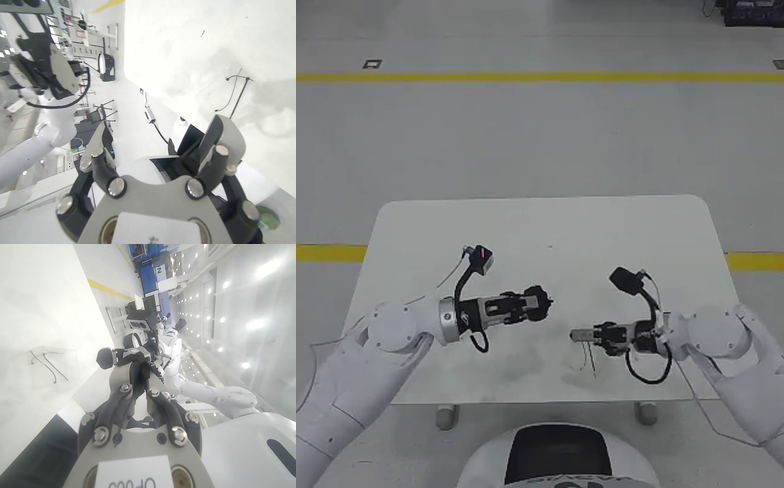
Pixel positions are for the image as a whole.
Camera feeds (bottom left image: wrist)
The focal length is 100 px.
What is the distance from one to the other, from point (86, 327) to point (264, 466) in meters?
0.667

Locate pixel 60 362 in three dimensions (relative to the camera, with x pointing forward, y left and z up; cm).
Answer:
(30.5, 24.2, 0.7)

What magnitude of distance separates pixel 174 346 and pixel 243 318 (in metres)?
5.354

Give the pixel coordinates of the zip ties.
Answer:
[46, 364]

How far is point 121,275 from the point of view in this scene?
2.932 m

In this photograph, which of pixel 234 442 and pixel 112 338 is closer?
pixel 234 442

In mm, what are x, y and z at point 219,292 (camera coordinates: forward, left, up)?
(4630, -3443, 3253)

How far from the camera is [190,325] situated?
645.6cm

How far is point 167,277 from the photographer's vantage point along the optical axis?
531.9cm

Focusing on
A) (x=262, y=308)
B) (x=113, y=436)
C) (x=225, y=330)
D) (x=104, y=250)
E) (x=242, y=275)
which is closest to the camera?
(x=113, y=436)

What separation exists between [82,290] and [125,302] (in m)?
2.771

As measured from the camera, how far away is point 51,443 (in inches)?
20.99

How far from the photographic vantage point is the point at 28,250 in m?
0.269

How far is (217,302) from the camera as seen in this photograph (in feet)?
15.766

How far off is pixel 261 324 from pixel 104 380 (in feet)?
16.623

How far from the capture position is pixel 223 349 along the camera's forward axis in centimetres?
490.4

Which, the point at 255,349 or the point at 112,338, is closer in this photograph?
the point at 112,338

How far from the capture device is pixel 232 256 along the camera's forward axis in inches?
152.05
